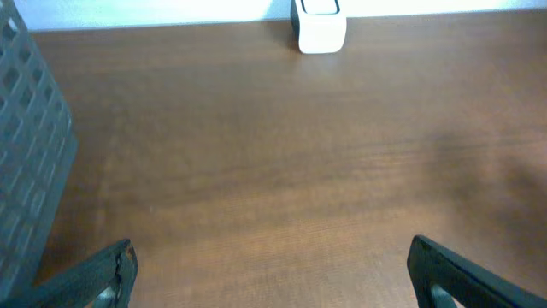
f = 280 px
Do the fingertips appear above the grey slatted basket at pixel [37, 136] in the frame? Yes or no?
no

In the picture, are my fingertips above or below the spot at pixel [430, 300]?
above

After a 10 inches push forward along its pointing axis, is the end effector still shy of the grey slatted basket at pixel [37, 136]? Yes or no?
no

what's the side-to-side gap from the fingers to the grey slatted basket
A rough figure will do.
left 10 inches

